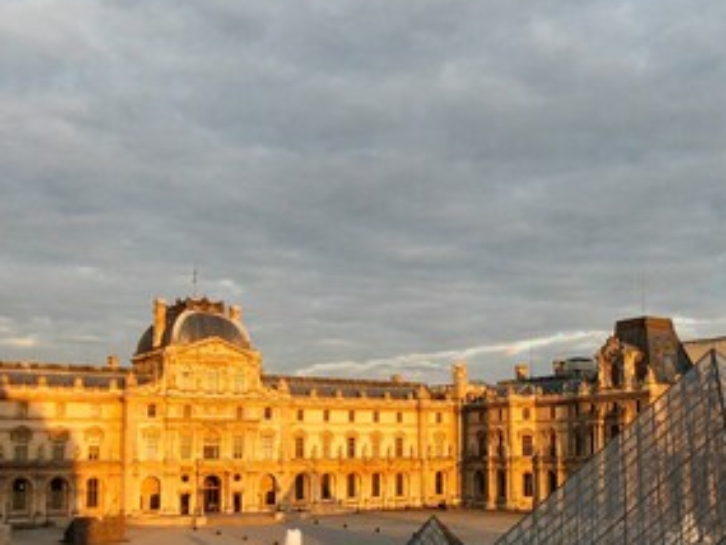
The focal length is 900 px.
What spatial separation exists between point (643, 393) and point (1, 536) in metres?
38.3

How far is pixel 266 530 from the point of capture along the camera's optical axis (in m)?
52.3

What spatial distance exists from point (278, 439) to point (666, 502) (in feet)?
146

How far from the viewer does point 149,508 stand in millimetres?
61679

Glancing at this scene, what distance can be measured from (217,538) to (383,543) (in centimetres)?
922

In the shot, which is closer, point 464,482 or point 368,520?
point 368,520

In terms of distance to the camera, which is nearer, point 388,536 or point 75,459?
point 388,536

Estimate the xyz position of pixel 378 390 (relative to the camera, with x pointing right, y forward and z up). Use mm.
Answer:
(1349, 74680, -9798)

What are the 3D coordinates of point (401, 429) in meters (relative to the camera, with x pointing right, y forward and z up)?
(3.15, 72.95, -12.72)

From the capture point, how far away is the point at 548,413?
66.5 meters

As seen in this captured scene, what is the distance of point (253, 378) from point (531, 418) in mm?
20910

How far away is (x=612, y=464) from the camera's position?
28093 millimetres

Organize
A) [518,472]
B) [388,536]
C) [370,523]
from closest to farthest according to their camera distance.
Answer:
[388,536] → [370,523] → [518,472]

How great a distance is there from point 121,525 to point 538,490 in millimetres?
31356

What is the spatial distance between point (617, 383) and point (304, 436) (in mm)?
23682

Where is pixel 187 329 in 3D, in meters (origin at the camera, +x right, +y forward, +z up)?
(-11.86, 64.70, -4.08)

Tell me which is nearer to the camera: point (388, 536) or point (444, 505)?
point (388, 536)

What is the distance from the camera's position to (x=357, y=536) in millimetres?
48453

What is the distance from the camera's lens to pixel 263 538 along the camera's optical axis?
47687 mm

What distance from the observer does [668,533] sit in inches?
919

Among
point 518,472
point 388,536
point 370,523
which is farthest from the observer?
point 518,472

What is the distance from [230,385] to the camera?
2555 inches

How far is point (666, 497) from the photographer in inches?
978
